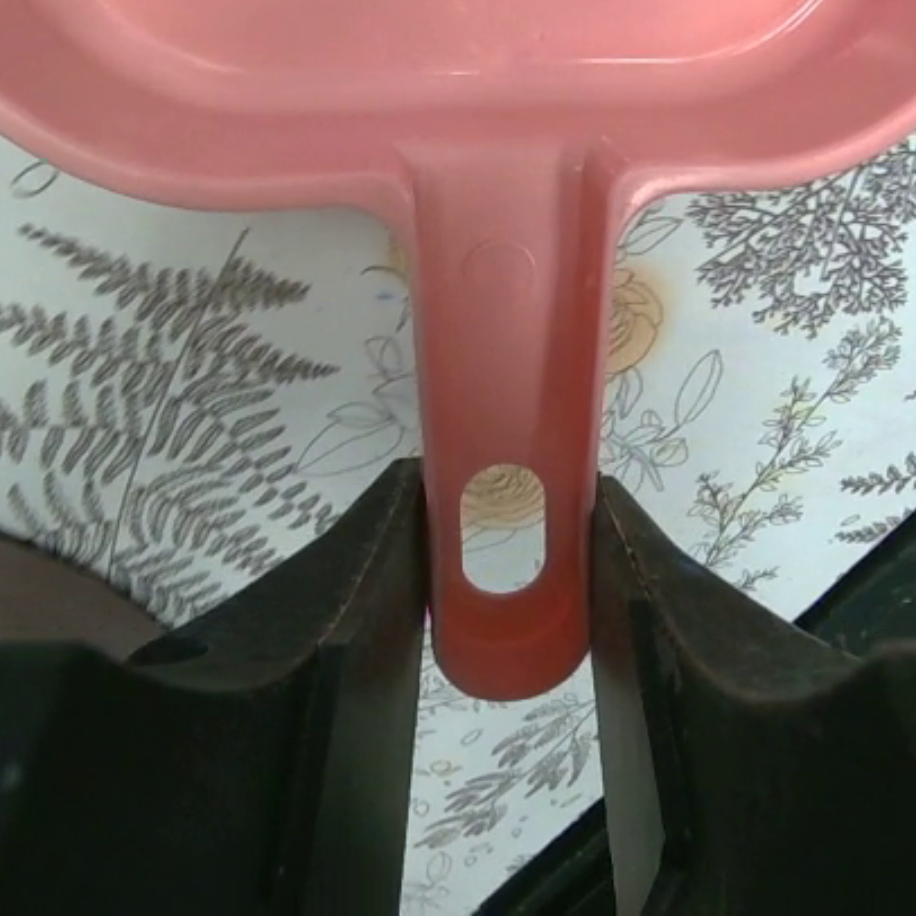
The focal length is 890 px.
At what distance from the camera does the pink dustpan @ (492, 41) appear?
Around 0.128 m
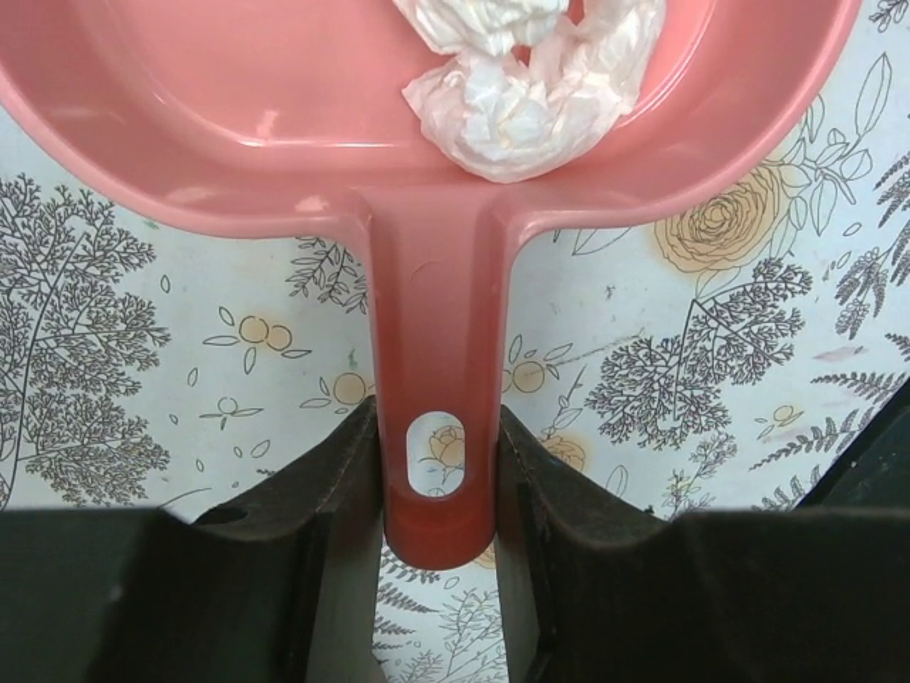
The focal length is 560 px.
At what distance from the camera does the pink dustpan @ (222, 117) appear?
Around 0.112 m
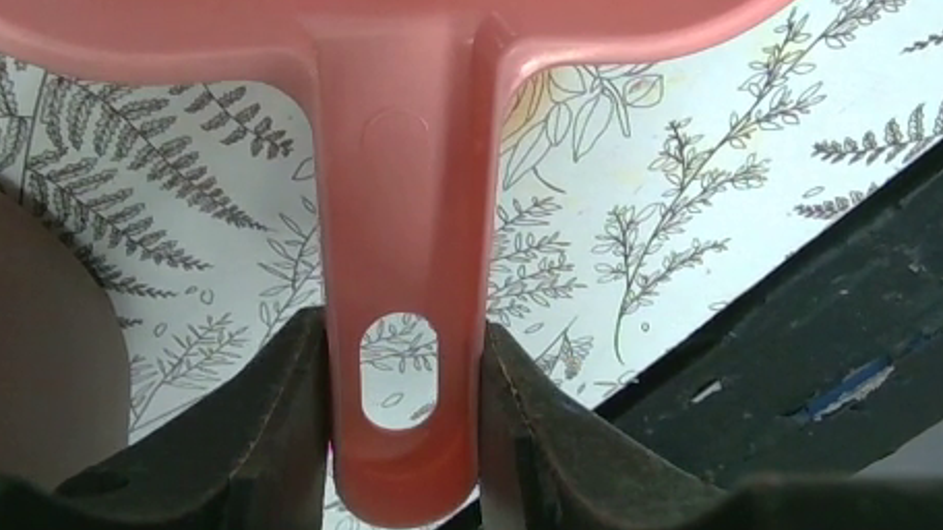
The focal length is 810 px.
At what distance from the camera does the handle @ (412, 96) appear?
Around 0.111 m
